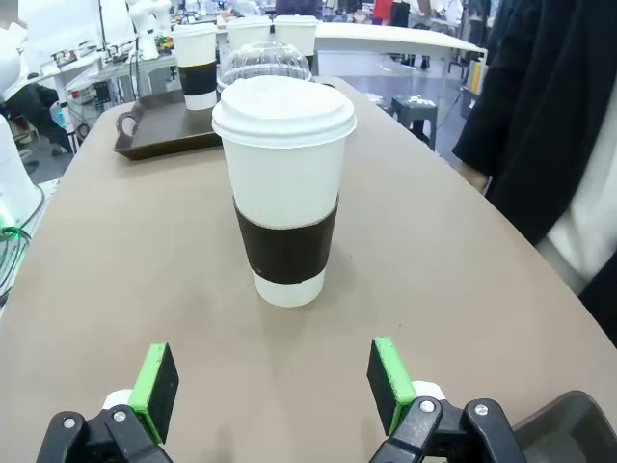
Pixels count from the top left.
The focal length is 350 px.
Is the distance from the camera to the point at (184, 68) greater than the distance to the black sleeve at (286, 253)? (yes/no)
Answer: Yes
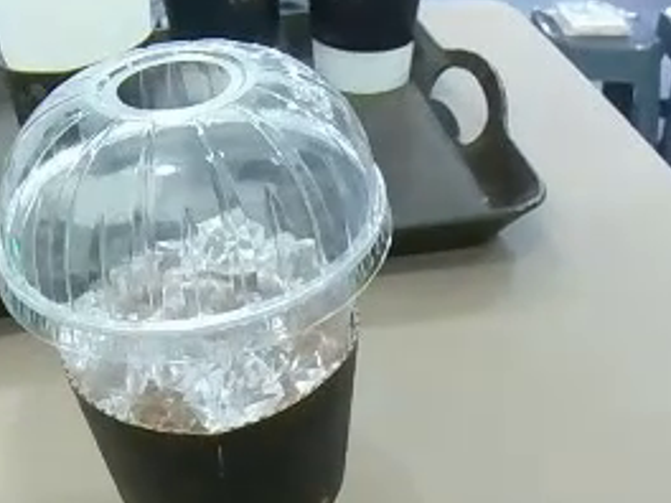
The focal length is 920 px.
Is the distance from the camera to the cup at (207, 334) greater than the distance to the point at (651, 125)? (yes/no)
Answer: No
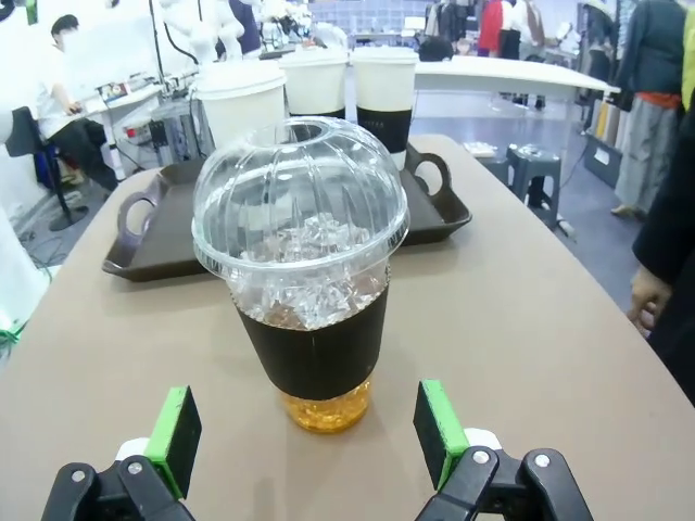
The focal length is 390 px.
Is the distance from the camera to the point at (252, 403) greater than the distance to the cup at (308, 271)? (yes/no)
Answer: Yes
